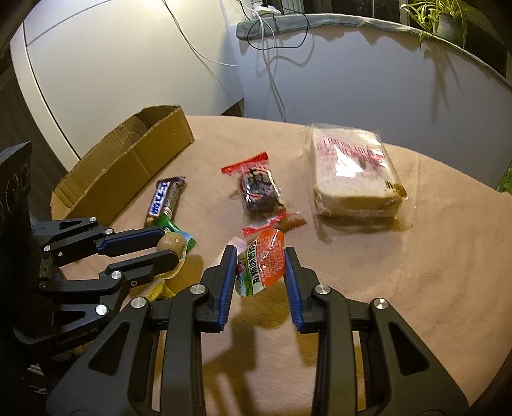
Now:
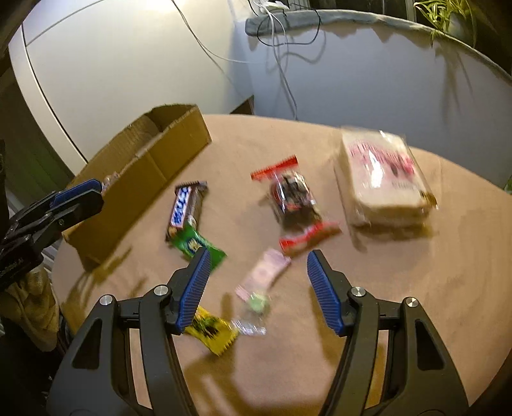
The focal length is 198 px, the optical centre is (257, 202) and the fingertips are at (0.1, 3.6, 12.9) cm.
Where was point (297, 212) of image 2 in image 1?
[261, 203]
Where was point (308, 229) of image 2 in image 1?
[271, 218]
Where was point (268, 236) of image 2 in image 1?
[234, 225]
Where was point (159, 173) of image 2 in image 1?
[144, 169]
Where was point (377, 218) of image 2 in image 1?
[341, 208]
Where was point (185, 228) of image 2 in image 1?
[161, 218]
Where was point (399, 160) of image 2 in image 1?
[368, 154]
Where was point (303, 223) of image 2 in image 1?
[268, 214]
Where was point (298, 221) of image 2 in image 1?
[263, 212]
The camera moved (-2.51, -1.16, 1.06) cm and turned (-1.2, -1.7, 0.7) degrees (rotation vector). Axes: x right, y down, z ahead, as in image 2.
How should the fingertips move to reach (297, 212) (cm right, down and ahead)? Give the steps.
In image 1: (261, 203)
Lens distortion: small
With the camera's turn undone = (261, 203) rotated by (1.2, 1.7, -0.7) degrees = (267, 199)
Shift in x = 267 - 297 = -30 px
Pixels from centre = 267 - 257 = 10 px
Depth = (focal length * move right - pixels from centre * move ahead) / shift = (198 * (-2.51) - 10 * 1.06) / (-30) = (-496.98 - 10.6) / (-30) = -507.58 / (-30) = 16.9 cm
Right of the camera = (x - centre x) * depth / focal length = (297 - 257) * 16.9 / 198 = 3.4 cm
Down from the camera = (y - centre y) * depth / focal length = (212 - 202) * 16.9 / 198 = 0.9 cm
From the fingertips = (right, down, depth) - fingertips = (3.4, 0.9, 16.9) - (0.1, 3.6, 12.9) = (3.3, -2.7, 4.0) cm
Between the fingers? no
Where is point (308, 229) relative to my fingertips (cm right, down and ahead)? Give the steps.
In image 1: (271, 218)
Lens distortion: small
With the camera's turn undone = (271, 218) rotated by (1.2, 1.7, -0.7) degrees = (277, 214)
Shift in x = 277 - 308 = -31 px
Pixels from centre = 277 - 257 = 20 px
Depth = (focal length * move right - pixels from centre * move ahead) / shift = (198 * (-2.51) - 20 * 1.06) / (-31) = (-496.98 - 21.2) / (-31) = -518.18 / (-31) = 16.7 cm
Right of the camera ~ 4.5 cm
Down from the camera ~ 2.4 cm
From the fingertips = (right, down, depth) - fingertips = (4.5, 2.4, 16.7) - (0.1, 3.6, 12.9) = (4.4, -1.2, 3.8) cm
Between the fingers? no
